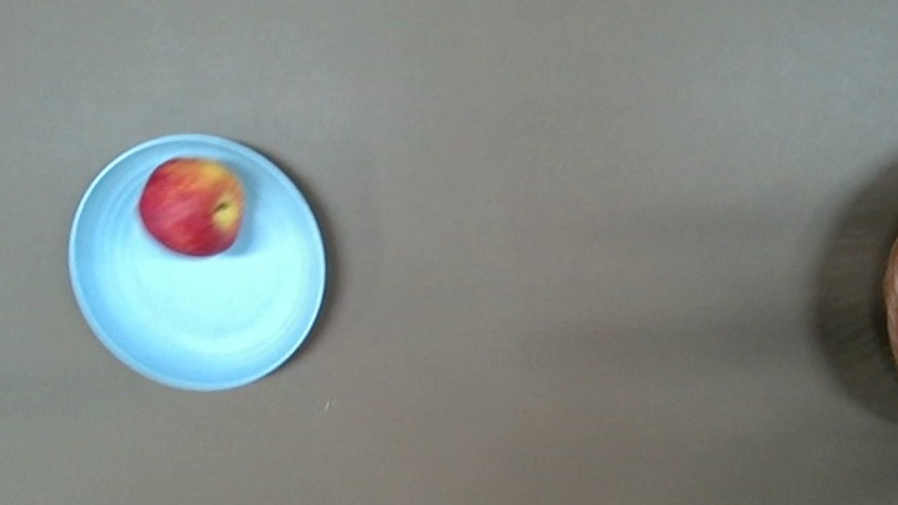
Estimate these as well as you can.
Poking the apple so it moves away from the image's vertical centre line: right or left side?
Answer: right
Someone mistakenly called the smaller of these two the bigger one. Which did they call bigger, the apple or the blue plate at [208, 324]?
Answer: the apple
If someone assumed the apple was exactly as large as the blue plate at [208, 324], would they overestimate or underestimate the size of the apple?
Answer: overestimate
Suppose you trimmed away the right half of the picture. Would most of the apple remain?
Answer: yes
